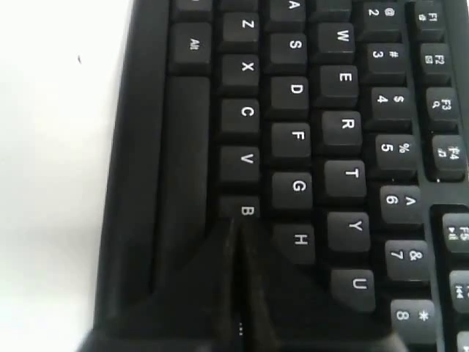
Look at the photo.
Would a 0.016 m advance of the TCP along its approach vector fall short of the keyboard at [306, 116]? Return a boolean.
true
In the wrist view, how should the gripper be shifted to sit in line with the keyboard? Answer in meters. Roughly is fine.
right by 0.03, then up by 0.04
